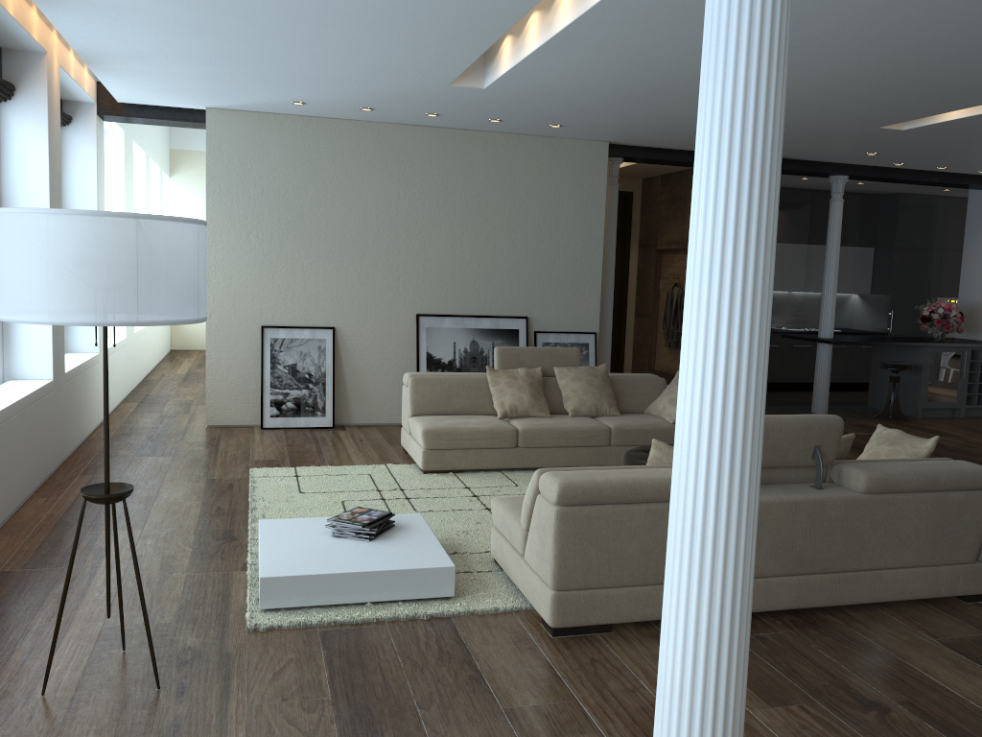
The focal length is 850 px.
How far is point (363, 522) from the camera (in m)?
4.525
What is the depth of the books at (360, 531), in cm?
454.2
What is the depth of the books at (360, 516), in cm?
453.8
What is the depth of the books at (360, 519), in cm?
454.0
